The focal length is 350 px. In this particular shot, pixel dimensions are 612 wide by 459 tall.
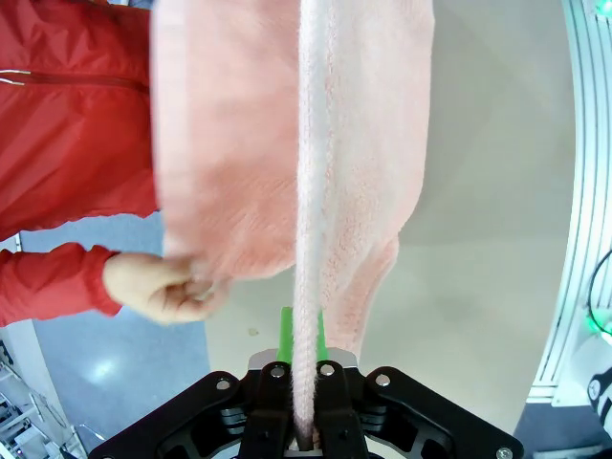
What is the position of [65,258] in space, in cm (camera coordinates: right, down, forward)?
(-30.7, 3.0, 37.0)

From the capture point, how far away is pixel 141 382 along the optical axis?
206.3cm

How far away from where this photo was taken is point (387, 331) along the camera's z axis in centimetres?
51.8

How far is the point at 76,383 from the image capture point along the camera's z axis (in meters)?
2.402

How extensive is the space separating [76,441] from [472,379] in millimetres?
4093

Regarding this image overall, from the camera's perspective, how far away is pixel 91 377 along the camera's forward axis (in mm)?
2281

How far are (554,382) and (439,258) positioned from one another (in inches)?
18.43

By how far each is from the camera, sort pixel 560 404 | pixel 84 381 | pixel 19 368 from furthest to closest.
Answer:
pixel 19 368
pixel 84 381
pixel 560 404

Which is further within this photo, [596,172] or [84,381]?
[84,381]

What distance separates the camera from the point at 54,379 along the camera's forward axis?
255.8 cm

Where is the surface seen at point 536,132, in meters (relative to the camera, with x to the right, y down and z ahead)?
(0.322, -0.143, 0.393)

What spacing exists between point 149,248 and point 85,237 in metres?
0.615

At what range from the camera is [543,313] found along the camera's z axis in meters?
0.433

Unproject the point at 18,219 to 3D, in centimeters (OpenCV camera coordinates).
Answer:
(-38.8, -2.1, 35.5)

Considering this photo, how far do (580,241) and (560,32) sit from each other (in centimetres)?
38.3

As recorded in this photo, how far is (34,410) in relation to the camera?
2.835 m

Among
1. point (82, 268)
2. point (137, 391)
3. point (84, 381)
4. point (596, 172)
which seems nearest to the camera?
point (82, 268)

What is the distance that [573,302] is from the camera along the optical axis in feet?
1.757

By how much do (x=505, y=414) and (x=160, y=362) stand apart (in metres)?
1.992

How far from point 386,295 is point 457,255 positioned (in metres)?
0.122

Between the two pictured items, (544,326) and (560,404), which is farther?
(560,404)

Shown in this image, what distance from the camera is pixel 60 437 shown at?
2797mm

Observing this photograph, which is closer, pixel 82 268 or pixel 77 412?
pixel 82 268
